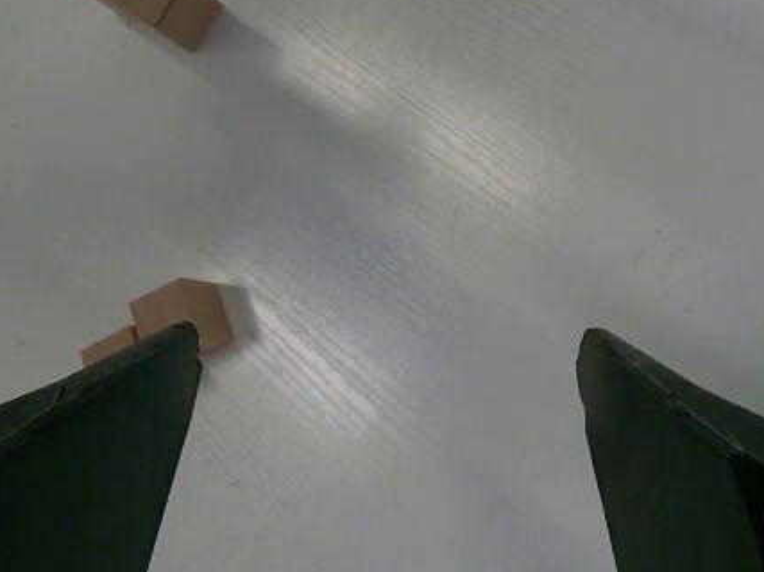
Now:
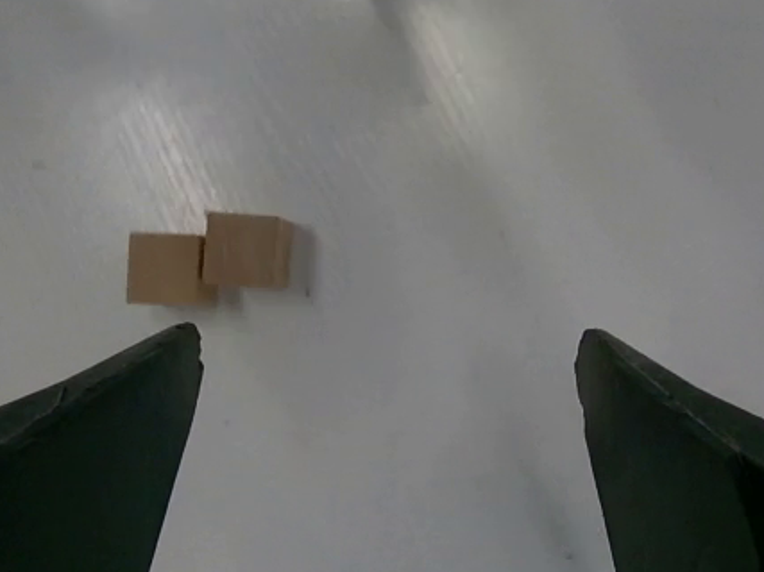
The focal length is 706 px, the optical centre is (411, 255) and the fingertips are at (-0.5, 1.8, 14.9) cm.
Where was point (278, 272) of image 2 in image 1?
[220, 328]
